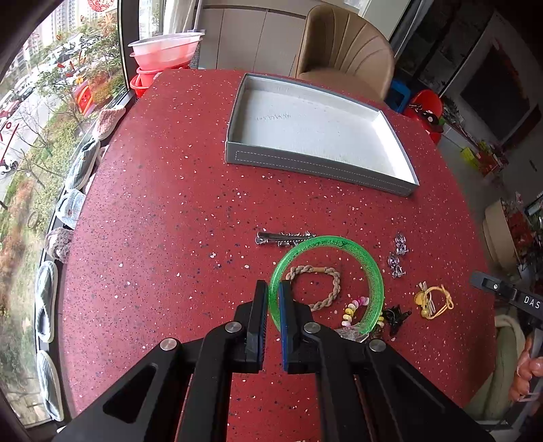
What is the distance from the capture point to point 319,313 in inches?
7.63

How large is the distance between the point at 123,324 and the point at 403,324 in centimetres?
30.8

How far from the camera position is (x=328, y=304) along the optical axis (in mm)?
195

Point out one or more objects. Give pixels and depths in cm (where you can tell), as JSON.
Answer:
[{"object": "speckled red bench", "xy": [163, 203], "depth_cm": 20.4}, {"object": "grey rectangular tray", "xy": [305, 163], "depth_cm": 24.2}, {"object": "translucent green bangle", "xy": [373, 272]}, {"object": "yellow elastic cord", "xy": [438, 299]}, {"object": "braided rope bracelet", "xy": [326, 270]}, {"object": "slim metal hair clip", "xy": [285, 237], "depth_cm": 21.2}]

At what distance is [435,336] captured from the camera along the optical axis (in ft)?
0.67

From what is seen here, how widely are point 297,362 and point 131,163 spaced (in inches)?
10.96

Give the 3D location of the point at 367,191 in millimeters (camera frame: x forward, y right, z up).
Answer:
(280, 137, 60)

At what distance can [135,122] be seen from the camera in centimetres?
24.3

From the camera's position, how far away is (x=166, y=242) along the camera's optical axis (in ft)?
0.62

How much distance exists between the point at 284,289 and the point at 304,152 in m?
0.22

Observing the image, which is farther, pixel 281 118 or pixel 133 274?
pixel 281 118

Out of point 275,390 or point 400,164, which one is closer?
point 275,390

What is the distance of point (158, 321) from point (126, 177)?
17.4cm

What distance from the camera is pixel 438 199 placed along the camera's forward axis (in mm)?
333

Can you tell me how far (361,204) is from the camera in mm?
266

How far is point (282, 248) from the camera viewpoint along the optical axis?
214 millimetres

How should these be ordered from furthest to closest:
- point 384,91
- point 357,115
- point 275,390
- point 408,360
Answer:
1. point 384,91
2. point 357,115
3. point 408,360
4. point 275,390

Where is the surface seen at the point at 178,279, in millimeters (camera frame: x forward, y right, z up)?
(177, -89, -43)
